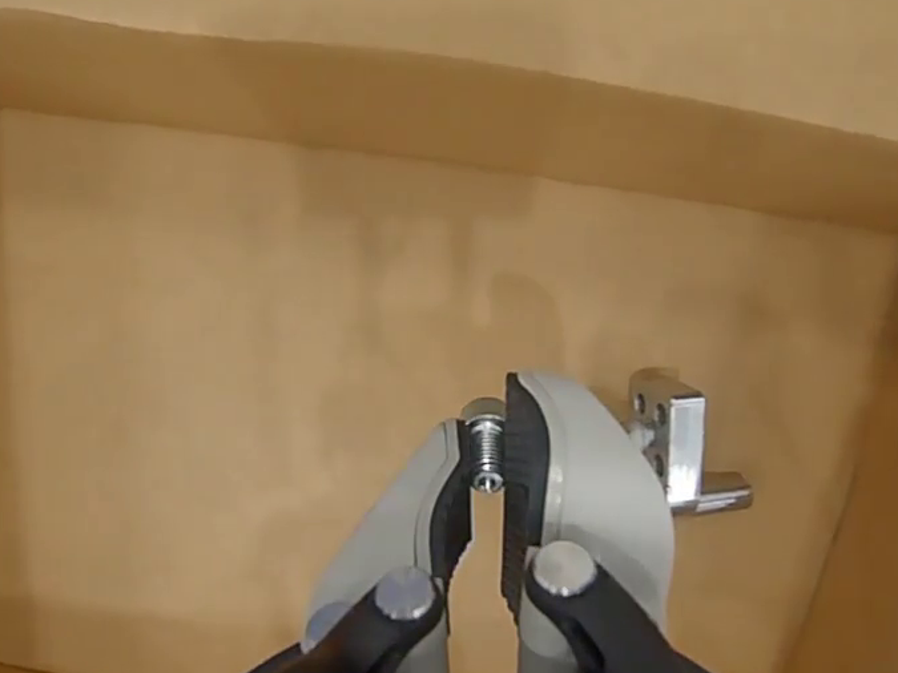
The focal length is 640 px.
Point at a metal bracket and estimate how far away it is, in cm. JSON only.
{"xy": [665, 426], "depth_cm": 17.5}
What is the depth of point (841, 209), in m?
0.168
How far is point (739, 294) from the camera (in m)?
0.188
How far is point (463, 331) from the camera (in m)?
0.193
